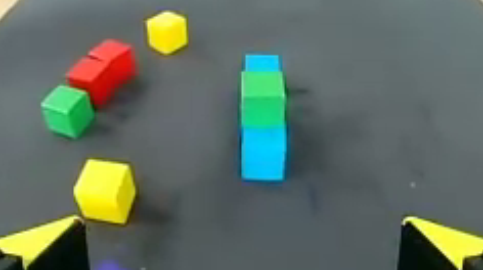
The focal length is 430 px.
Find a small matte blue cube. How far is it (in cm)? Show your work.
Location: (260, 144)
Edges: (264, 129), (264, 181)
Size in the image = 181 - 129 = 52 px
Physical size: about 3.8 cm
Distance from the camera = focal length * physical size / size in the image = 430 * 3.8 / 52 = 31.4 cm
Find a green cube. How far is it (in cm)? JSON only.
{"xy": [66, 109], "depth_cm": 32.2}
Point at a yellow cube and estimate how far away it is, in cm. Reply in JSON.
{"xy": [107, 189], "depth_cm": 25.5}
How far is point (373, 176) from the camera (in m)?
0.308
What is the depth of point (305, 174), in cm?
31.0
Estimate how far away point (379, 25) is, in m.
0.502
